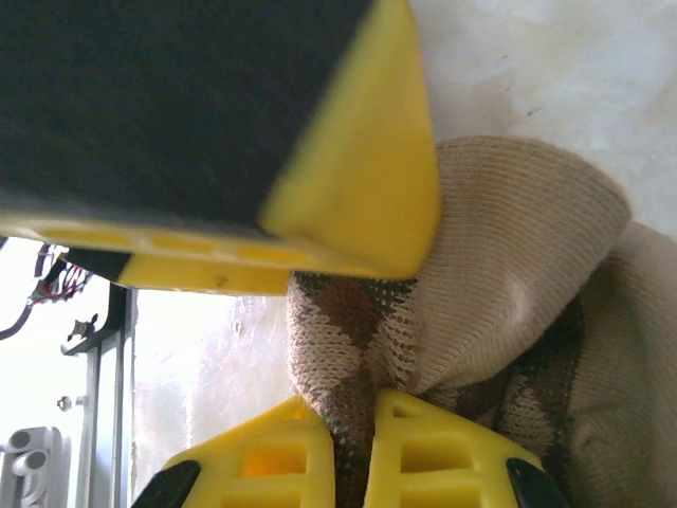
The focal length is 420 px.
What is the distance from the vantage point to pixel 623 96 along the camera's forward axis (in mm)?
102

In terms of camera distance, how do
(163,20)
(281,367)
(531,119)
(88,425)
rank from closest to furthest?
(163,20)
(531,119)
(281,367)
(88,425)

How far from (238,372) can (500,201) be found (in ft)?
0.431

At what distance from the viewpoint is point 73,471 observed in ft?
0.772

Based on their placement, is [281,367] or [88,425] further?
[88,425]

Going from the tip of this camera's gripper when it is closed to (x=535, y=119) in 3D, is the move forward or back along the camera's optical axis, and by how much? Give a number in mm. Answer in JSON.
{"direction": "forward", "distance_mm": 21}

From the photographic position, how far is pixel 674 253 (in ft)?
0.285

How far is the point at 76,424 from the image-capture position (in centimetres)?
24.7

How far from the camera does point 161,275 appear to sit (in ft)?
0.415

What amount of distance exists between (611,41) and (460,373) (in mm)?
95

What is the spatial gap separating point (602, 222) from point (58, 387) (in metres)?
0.326

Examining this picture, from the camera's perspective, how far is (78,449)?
240mm

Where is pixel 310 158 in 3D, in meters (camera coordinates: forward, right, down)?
(0.043, -0.003, -0.010)

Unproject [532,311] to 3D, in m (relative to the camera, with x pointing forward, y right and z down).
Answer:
(0.072, 0.034, 0.009)

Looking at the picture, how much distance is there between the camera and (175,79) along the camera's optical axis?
3.9cm

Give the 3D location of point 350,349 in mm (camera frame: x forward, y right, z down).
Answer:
(80, 2, 17)

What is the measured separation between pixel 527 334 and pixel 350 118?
5.2cm

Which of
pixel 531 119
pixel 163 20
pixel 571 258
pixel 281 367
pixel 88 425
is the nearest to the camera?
pixel 163 20

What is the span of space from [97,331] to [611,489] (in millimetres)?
258

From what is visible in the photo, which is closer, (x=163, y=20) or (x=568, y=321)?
(x=163, y=20)

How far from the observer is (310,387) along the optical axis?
0.256 ft

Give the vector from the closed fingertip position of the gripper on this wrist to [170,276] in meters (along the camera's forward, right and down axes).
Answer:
(0.034, -0.052, -0.030)

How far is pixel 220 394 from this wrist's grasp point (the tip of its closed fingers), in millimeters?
96

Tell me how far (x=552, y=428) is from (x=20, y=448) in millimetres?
282

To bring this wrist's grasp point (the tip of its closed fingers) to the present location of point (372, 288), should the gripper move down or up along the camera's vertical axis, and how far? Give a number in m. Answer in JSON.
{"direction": "up", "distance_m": 0.030}

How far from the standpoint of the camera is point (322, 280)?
0.084m
